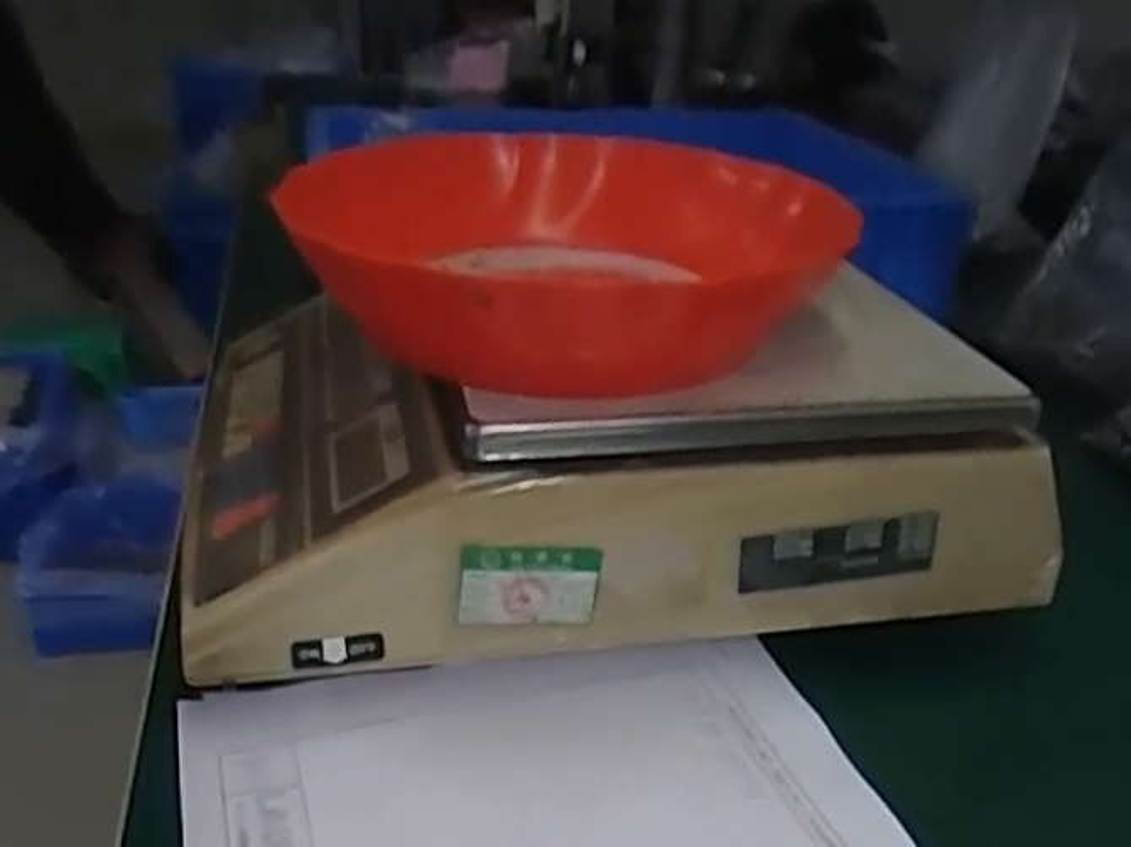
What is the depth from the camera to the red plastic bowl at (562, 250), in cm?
44.4
